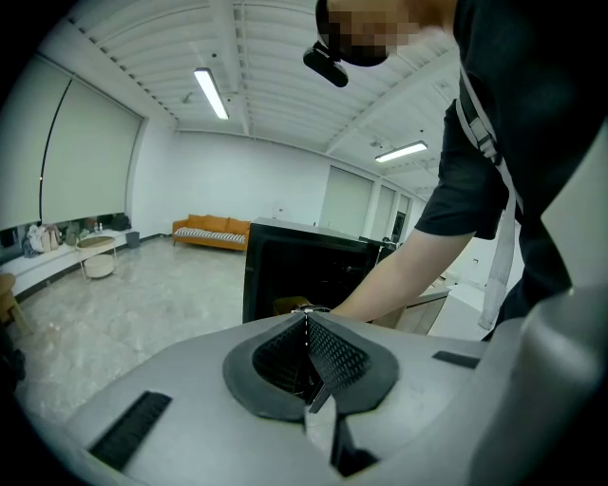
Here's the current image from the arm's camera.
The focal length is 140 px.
Where along the depth axis is the fridge at <294, 267>, counting from the camera? In m, please.
0.40 m.
How far does the surface at <309, 147> sit from the surface at <219, 174>? In m, please.
2.16 m.
Given the surface at <183, 253> and the surface at <238, 206>, return the one farther from the camera.
The surface at <238, 206>.
How far is the orange sofa at <211, 230> from where the picture was taken? In m, please.
2.85 m.
hey which is further back, the surface at <309, 147> or the surface at <299, 128>
The surface at <309, 147>.
What's the camera's distance to the surface at <327, 122>? In m, please.
2.14 m.
which is nearer, the surface at <349, 169> or the surface at <219, 174>
The surface at <219, 174>.
